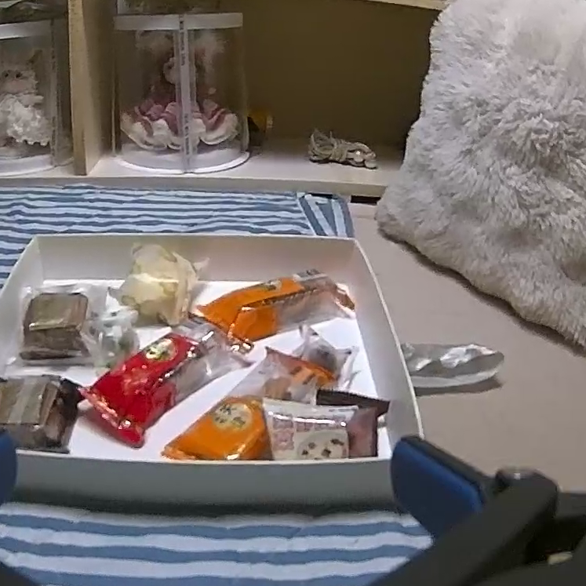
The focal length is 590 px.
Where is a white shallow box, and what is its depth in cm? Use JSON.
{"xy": [207, 473], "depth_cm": 34.0}
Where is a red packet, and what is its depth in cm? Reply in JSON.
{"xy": [154, 379], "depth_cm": 42.3}
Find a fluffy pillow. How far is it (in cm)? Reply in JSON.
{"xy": [547, 148], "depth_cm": 49.0}
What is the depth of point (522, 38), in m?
0.503
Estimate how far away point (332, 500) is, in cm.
35.2
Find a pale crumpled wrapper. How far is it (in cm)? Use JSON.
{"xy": [158, 282], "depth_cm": 50.3}
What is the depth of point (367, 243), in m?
0.682
